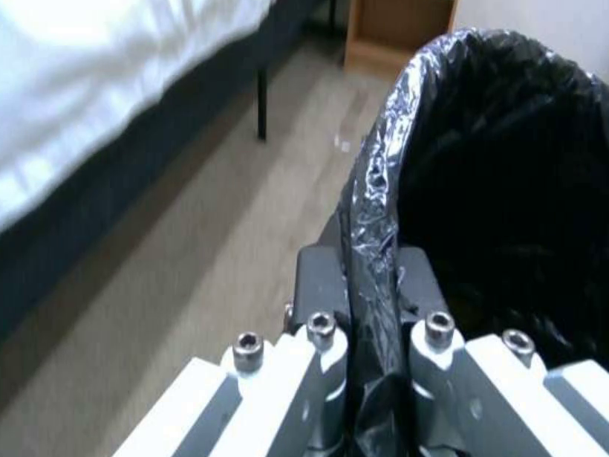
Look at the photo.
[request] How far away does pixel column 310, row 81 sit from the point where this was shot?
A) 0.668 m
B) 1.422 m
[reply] B
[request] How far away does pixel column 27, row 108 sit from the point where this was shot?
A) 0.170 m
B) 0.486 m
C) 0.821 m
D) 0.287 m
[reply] D
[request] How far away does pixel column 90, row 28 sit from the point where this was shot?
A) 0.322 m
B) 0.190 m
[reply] A
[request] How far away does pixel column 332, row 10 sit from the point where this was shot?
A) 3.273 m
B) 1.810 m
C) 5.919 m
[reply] B
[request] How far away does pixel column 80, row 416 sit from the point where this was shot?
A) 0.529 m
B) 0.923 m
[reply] A
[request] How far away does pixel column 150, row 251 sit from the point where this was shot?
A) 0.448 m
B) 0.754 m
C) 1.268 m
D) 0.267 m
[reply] B
